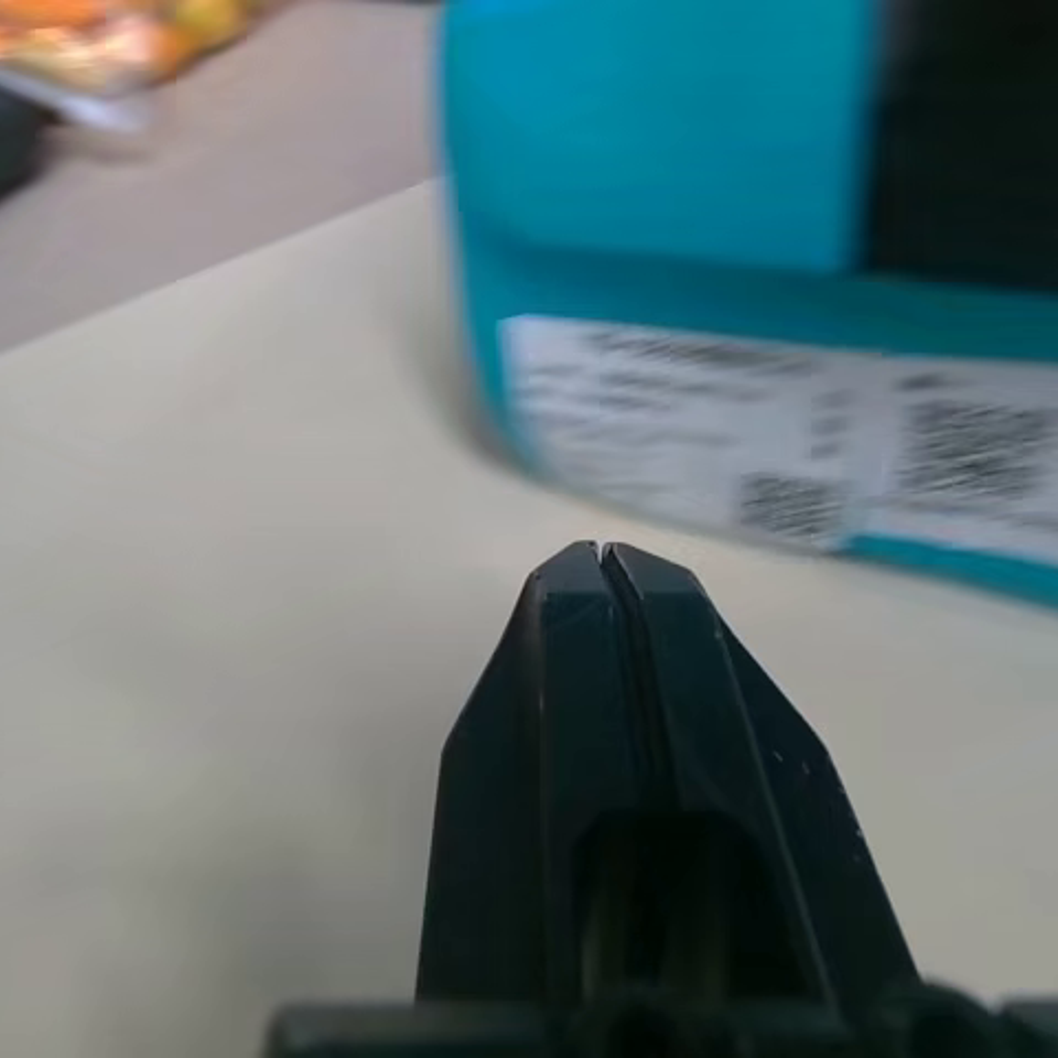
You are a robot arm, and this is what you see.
(1) What is the longest measurement of the white sticker at pixel 713,430? [m]
Solution: That's around 0.054 metres.
(2) please estimate depth for the white sticker at pixel 713,430
[m]
Solution: Looks like 0.131 metres.
